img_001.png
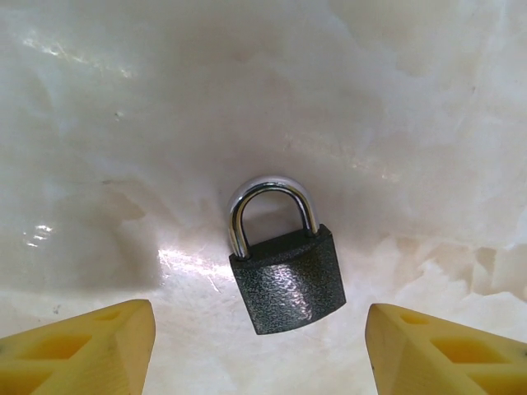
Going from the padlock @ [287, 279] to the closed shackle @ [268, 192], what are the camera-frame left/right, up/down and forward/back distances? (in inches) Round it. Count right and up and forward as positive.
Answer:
0, 1, 0
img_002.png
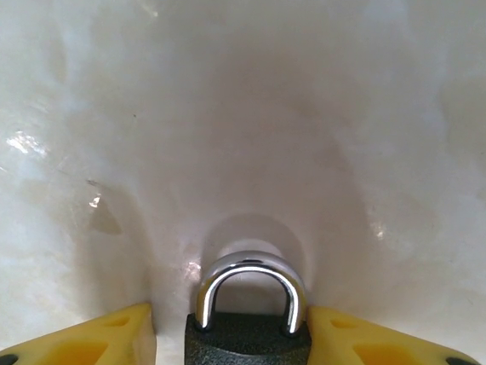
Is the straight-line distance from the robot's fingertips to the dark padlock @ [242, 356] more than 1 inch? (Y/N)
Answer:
N.
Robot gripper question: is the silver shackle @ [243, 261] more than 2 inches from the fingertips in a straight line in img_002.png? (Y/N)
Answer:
N.
